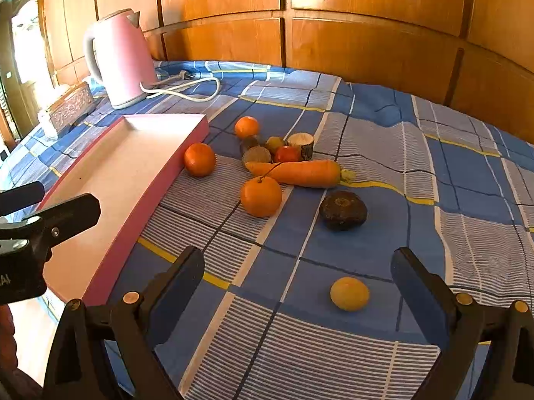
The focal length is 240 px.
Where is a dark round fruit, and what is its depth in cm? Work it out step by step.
Position in the image: (343, 209)
Edges: (319, 210), (367, 210)
Size in pixels = 367 - 319 = 48 px
Real size: about 4.4 cm
Distance from the camera = focal length * real size / size in pixels = 240 * 4.4 / 48 = 22.0 cm
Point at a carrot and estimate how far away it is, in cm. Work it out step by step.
Position in the image: (324, 173)
Edges: (299, 161), (300, 186)
Size in pixels = sqrt((300 - 299)^2 + (186 - 161)^2) = 25 px
Real size: about 2.6 cm
Distance from the camera = focal length * real size / size in pixels = 240 * 2.6 / 25 = 25.0 cm
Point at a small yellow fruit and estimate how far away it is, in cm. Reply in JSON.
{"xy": [350, 294], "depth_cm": 15.2}
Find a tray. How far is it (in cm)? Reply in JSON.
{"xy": [134, 161], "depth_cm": 28.1}
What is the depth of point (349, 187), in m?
0.258
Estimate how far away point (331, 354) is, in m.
0.132
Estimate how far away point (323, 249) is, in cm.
20.0
